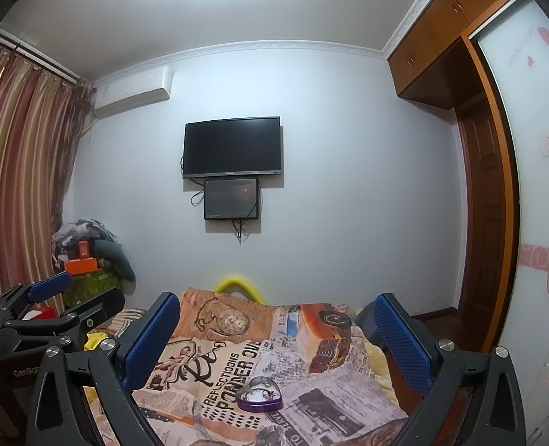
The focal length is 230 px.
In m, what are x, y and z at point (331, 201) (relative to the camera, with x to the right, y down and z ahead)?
(0.425, -0.161, 1.677)

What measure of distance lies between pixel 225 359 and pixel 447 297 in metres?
2.21

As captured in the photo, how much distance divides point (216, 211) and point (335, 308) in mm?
1047

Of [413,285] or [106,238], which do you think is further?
[413,285]

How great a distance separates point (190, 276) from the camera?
5.552ft

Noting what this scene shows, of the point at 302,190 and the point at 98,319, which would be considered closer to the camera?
the point at 98,319

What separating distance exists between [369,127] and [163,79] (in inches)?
70.14

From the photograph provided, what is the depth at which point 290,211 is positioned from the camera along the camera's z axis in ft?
5.51

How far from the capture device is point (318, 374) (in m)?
0.51

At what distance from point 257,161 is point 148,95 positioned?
3.913ft

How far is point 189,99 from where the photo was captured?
166.0cm

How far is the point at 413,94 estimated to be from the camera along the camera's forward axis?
1.53 metres

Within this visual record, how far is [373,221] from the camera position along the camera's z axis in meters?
1.68

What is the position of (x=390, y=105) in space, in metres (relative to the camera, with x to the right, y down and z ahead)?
(1.019, -1.039, 1.656)

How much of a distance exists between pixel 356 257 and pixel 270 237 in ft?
2.23

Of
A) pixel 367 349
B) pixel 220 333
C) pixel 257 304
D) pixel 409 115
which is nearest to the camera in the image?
pixel 367 349

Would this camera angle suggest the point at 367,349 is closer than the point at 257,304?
Yes

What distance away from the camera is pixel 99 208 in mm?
1677

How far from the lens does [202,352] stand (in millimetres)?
646

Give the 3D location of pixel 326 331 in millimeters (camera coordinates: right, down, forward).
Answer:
(202, 422, 811)

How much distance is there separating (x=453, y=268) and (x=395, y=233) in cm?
82.4

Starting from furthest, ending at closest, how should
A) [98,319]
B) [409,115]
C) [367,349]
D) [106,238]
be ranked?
[409,115] > [106,238] > [367,349] > [98,319]

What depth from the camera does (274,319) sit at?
0.97 metres
